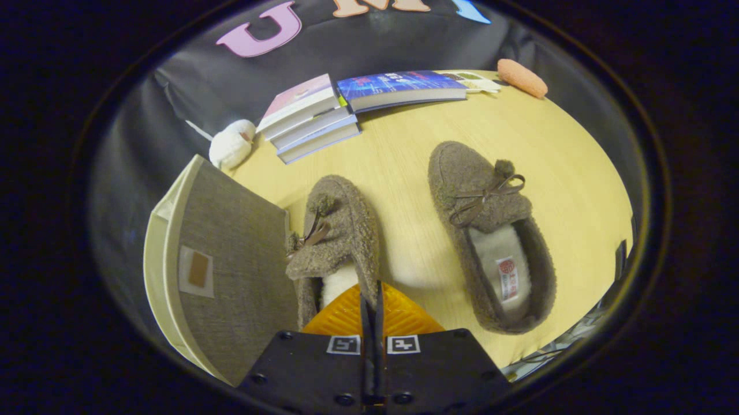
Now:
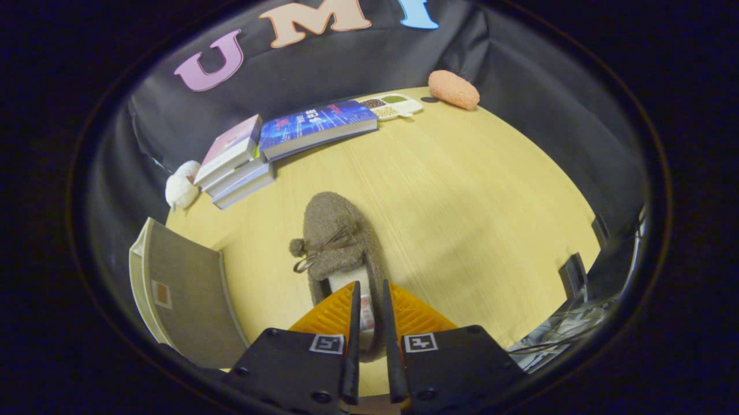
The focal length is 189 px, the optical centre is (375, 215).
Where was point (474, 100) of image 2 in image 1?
[544, 90]
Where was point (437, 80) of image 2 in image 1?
[508, 67]
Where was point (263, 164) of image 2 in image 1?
[349, 114]
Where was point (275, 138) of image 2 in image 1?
[362, 90]
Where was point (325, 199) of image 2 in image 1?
[457, 147]
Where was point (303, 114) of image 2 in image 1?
[384, 76]
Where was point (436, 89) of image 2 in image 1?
[507, 74]
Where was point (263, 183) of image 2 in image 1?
[346, 135]
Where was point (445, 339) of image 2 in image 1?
on the gripper
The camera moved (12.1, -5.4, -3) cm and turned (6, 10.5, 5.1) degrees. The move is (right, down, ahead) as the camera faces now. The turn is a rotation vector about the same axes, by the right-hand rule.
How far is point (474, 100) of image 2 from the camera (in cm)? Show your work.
Match in image 1: (544, 90)
Lens distortion: too large to triangulate
Depth: about 42.8 cm
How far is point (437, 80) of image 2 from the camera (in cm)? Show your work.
Match in image 1: (508, 67)
Lens distortion: too large to triangulate
Depth: about 43.8 cm
